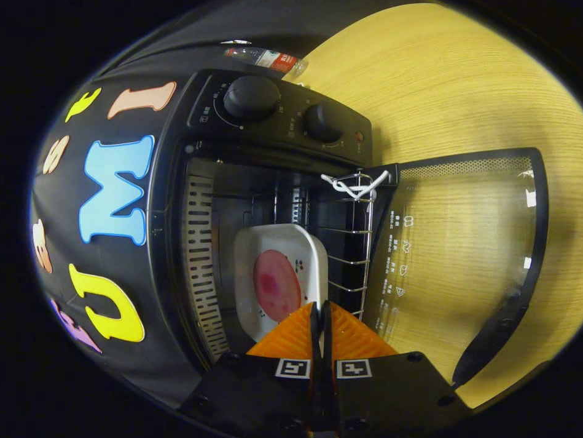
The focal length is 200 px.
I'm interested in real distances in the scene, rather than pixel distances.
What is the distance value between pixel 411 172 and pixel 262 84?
12.7cm

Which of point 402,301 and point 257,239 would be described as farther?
point 257,239

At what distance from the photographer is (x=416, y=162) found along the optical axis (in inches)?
4.69

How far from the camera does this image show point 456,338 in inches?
3.64

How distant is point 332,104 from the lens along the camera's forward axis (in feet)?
0.442

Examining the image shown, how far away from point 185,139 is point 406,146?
181mm

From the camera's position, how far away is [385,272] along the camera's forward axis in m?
0.165

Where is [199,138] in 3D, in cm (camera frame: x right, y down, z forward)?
(-5.7, -5.5, 10.4)

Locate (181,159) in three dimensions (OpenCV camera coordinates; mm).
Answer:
(-71, -43, 109)

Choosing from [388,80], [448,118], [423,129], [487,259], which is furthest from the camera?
[388,80]

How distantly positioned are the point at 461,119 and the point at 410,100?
6.3 centimetres

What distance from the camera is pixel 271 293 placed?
7.74 inches

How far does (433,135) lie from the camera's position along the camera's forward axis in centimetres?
13.0

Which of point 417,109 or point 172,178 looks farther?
point 417,109

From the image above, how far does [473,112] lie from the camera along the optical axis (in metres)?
0.091

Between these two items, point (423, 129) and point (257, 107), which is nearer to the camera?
point (257, 107)

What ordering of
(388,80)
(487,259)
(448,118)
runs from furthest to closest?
(388,80)
(448,118)
(487,259)

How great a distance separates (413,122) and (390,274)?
169mm

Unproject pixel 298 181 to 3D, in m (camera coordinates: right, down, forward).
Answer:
(0.006, -0.039, 0.178)

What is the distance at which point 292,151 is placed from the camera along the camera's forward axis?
0.434 feet

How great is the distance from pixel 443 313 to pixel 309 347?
11.8cm

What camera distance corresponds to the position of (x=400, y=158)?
0.528 feet

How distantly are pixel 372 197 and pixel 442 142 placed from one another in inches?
3.49
